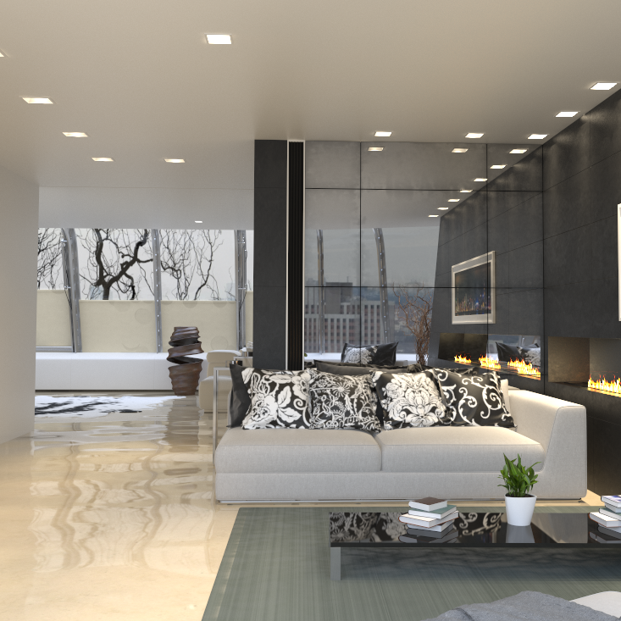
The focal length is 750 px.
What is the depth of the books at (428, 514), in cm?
394.4
